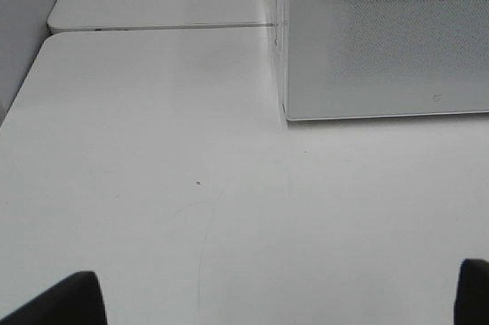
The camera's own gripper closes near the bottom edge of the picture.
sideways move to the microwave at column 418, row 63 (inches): right 6.1
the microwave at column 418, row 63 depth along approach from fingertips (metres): 0.402
